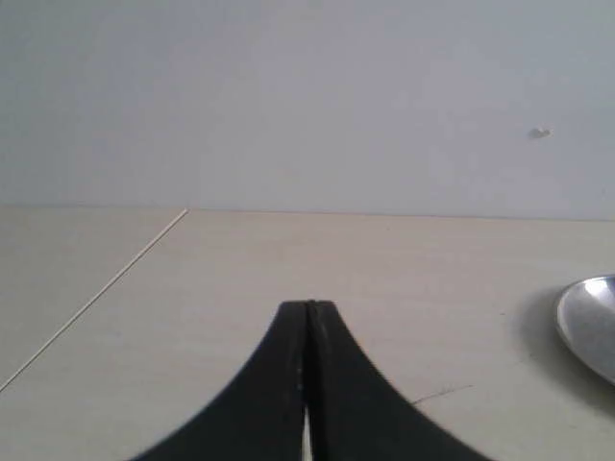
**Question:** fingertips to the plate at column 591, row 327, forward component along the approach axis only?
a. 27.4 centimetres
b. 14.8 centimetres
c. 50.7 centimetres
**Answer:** a

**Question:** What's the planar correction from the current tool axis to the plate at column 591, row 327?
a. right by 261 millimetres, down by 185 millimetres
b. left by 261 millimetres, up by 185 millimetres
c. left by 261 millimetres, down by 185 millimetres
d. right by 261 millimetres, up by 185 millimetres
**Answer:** a

